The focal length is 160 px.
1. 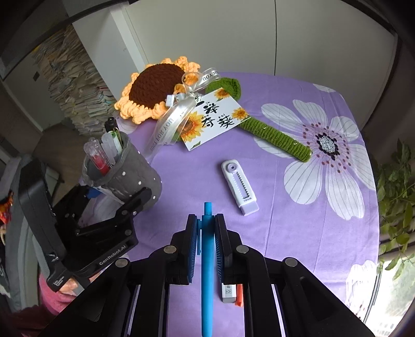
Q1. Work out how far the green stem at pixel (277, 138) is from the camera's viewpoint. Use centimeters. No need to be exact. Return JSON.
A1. {"estimate_cm": 22}

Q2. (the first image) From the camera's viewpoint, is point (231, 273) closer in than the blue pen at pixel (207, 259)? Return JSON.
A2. {"estimate": true}

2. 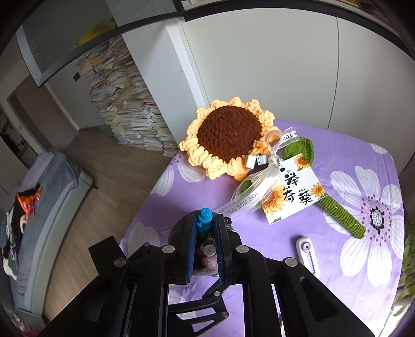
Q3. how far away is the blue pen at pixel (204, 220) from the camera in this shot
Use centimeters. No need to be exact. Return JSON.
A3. {"estimate_cm": 12}

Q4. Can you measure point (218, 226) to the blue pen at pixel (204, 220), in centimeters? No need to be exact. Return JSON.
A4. {"estimate_cm": 2}

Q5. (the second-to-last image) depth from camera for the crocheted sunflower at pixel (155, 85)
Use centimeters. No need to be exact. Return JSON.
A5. {"estimate_cm": 27}

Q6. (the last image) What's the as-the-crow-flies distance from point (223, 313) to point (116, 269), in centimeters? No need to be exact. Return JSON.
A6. {"estimate_cm": 14}

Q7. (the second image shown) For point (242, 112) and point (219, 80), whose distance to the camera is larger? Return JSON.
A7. {"estimate": "point (219, 80)"}

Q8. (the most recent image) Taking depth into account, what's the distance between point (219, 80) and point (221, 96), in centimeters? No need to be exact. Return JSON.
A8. {"estimate_cm": 8}

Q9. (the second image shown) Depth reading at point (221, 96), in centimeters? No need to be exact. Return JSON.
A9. {"estimate_cm": 62}

